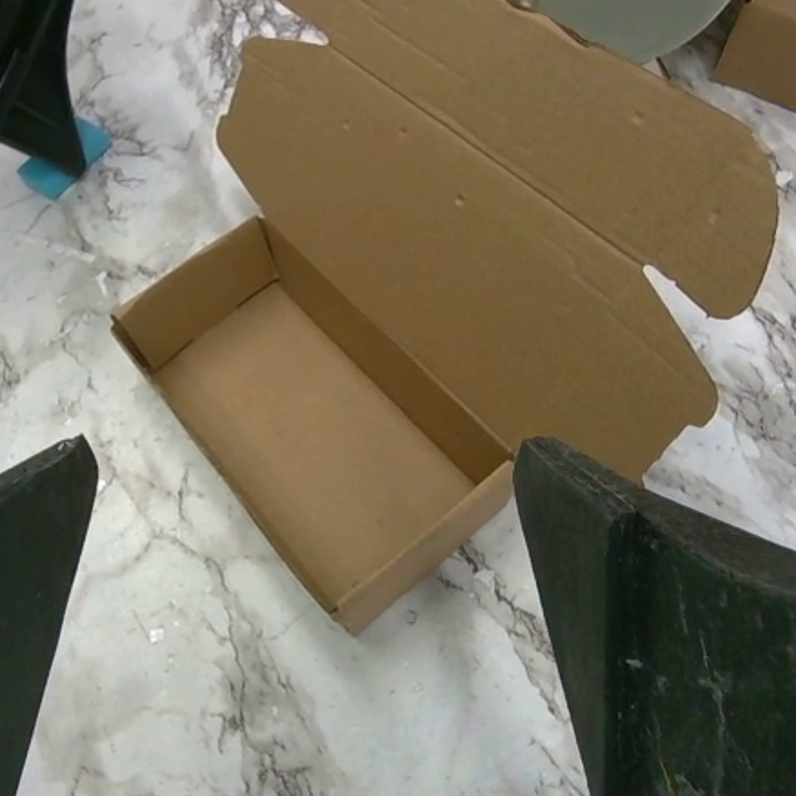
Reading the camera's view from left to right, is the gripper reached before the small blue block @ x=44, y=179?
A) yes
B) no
B)
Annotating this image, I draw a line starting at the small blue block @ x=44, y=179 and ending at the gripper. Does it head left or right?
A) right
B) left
A)
